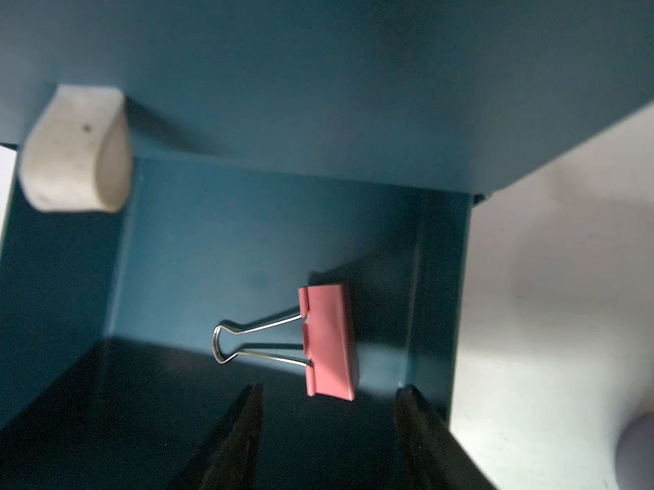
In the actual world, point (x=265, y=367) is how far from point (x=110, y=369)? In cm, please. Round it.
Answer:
9 cm
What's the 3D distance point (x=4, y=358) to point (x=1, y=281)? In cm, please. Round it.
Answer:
3 cm
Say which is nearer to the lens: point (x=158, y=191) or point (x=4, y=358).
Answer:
point (x=4, y=358)
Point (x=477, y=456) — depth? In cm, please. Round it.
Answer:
14 cm
